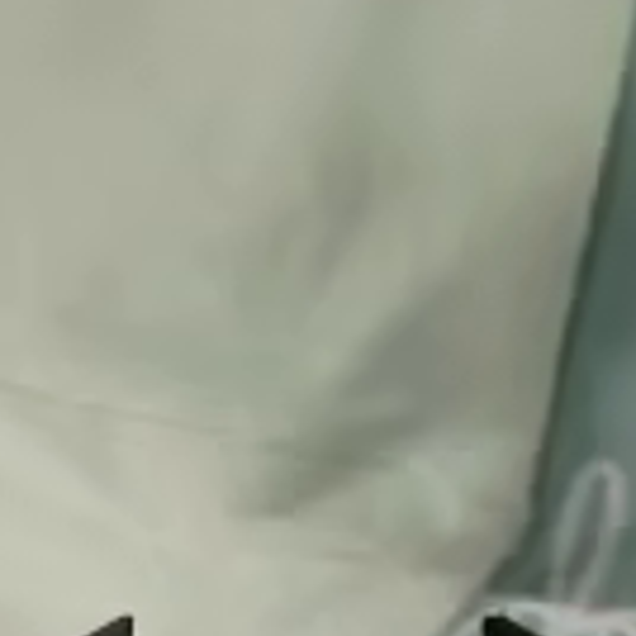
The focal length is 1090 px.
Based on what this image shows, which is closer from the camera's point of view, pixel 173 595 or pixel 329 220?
pixel 329 220

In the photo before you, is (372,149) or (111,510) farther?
(111,510)

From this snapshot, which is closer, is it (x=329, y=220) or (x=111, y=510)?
(x=329, y=220)

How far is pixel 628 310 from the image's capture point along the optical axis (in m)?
0.143

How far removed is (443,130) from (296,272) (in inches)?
1.33

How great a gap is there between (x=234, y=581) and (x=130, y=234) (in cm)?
7.1

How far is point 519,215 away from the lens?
0.475 ft

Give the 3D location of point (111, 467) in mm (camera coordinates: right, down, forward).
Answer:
(-40, 29, 209)

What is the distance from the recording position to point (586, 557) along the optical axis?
162 millimetres

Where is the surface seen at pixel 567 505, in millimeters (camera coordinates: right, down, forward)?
(37, 28, 160)

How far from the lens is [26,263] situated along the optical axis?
0.195 m

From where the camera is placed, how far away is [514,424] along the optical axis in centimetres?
15.9

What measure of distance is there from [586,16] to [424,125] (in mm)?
25

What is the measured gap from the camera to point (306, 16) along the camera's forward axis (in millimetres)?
148

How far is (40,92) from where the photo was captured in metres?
0.175

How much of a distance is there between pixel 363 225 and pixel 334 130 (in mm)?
14

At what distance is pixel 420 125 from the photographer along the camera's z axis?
146 mm

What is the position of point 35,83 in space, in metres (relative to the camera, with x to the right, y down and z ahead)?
(-0.044, -0.037, 0.175)

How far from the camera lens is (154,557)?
0.707 ft

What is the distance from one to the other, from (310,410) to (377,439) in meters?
0.012

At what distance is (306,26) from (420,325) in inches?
1.73
